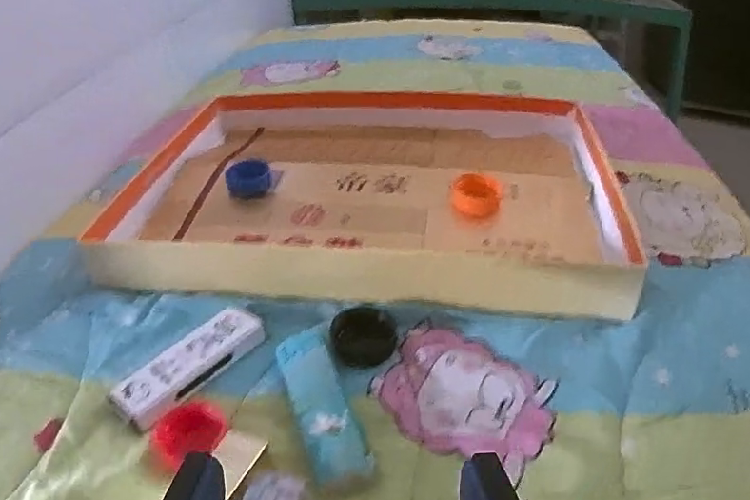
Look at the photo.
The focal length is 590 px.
Which half of the picture (right or left) would you mask so that the blue cap near [251, 178] disappears? Left
Were the photo reflected across its vertical midline, where would the blue cap near [251, 178] end up, left or right? Right
Sliding the red cap near [187, 430] straight sideways out of the frame, which way is the longer trip, left or right? Right
Suppose this photo were printed on window glass so it reads correctly from indoors. Seen from outdoors, is the red cap near [187, 430] to the right or left of the black cap near [363, 333]? Right
